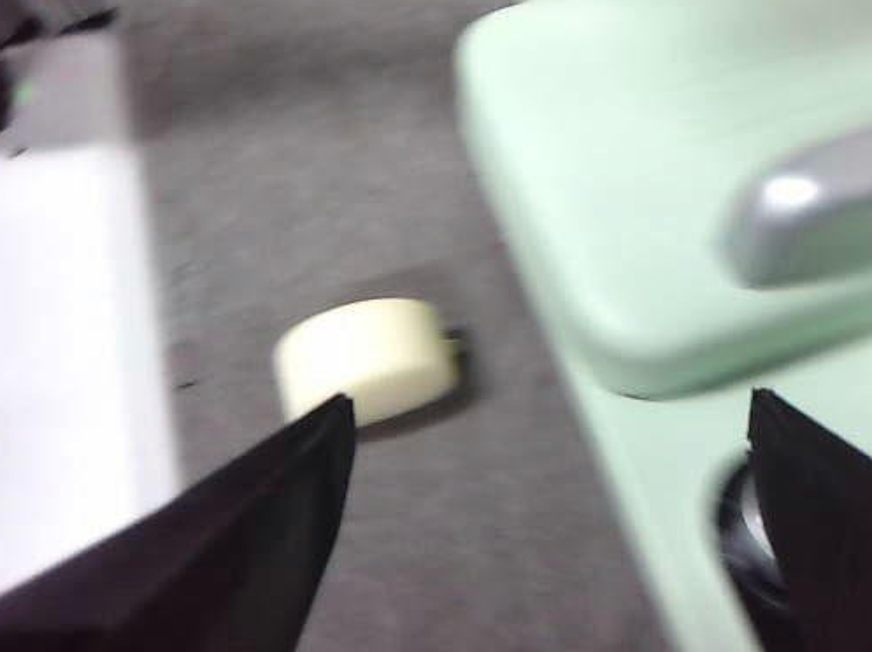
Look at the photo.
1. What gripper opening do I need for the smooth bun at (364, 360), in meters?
Around 0.05m
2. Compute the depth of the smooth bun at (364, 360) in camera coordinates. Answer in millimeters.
Around 286mm
